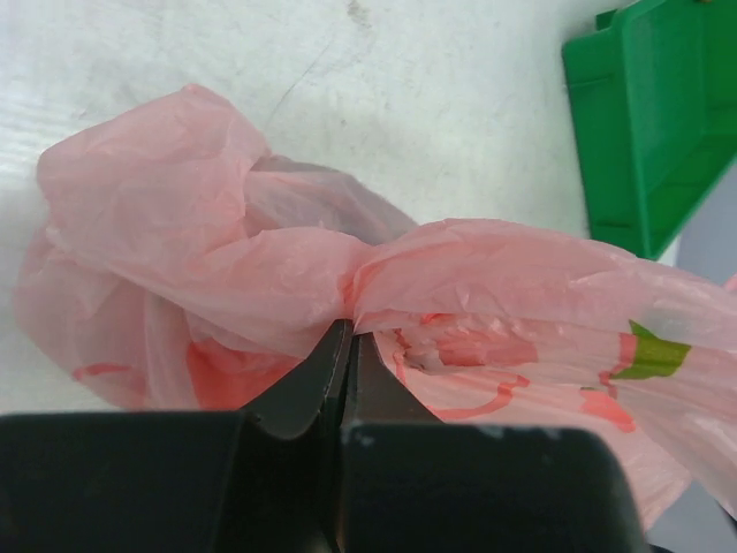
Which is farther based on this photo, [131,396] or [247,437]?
[131,396]

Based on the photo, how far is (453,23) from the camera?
329 mm

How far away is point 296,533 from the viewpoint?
0.060 metres

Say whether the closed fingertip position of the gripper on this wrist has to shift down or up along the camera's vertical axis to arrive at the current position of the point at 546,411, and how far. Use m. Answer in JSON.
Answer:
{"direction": "down", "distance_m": 0.027}

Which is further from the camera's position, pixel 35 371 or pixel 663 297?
pixel 35 371

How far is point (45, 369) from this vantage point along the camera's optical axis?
204mm

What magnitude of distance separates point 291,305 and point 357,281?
24 mm

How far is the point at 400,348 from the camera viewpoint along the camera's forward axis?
5.90 inches

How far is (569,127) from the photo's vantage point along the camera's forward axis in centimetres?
44.4

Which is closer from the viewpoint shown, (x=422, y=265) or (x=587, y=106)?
(x=422, y=265)

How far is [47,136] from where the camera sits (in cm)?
19.3

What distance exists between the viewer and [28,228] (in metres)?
0.193

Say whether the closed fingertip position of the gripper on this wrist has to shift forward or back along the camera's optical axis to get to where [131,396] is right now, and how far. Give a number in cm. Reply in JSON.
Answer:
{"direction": "forward", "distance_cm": 6.2}

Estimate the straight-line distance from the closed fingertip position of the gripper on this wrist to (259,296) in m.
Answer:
0.035

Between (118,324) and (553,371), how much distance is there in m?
0.183

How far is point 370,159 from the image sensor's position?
0.301m

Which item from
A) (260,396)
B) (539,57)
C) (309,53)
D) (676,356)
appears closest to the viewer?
(260,396)

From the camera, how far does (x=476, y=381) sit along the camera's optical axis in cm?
15.2

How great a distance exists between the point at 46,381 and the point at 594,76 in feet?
1.522

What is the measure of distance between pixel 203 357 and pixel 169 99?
123mm

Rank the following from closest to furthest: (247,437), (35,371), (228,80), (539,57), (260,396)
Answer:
(247,437)
(260,396)
(35,371)
(228,80)
(539,57)

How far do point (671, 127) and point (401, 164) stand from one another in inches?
19.01

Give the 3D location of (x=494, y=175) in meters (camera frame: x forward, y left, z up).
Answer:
(0.383, -0.109, 0.090)

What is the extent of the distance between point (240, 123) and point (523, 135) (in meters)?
0.268

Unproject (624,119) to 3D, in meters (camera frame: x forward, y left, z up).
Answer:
(0.399, -0.230, 0.144)

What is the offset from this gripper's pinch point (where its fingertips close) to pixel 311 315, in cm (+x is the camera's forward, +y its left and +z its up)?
(0.3, 1.3, 0.6)

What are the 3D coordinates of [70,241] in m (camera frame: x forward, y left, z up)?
(0.189, 0.125, 0.017)
